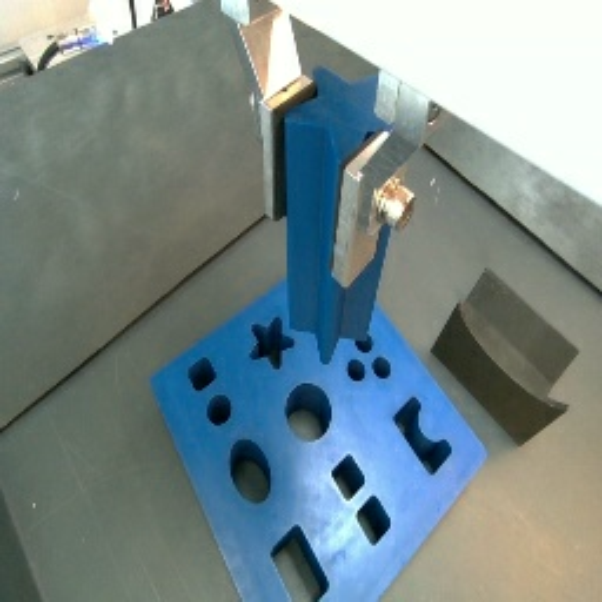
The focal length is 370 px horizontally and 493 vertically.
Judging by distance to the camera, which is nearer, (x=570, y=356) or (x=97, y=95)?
(x=97, y=95)

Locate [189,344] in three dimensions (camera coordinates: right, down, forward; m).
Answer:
(-0.119, 0.035, 0.421)

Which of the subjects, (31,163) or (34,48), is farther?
(34,48)

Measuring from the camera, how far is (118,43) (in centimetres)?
39.7

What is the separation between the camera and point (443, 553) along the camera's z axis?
13.53 inches

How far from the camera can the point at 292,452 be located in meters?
0.326

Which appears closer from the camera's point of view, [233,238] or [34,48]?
[233,238]

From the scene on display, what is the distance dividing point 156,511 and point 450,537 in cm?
28.0

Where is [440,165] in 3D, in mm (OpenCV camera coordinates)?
(236, -166, 589)

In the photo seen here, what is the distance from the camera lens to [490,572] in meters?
0.339

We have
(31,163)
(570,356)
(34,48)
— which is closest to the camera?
(31,163)

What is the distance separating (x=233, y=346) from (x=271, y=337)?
0.158 ft

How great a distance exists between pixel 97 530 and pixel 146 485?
4.9cm

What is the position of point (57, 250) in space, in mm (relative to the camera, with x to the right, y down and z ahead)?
(-242, -41, 375)

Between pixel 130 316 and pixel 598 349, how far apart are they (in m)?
0.568

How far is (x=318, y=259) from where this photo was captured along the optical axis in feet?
0.538

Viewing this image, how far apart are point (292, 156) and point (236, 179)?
0.360 m

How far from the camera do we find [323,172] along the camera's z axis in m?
0.136

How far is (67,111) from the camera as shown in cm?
37.0

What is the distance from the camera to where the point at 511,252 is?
1.696ft

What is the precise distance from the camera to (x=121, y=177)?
39.9cm

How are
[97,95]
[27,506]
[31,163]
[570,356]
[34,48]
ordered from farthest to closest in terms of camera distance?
[34,48] > [570,356] > [97,95] > [31,163] > [27,506]

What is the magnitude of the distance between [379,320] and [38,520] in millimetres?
356
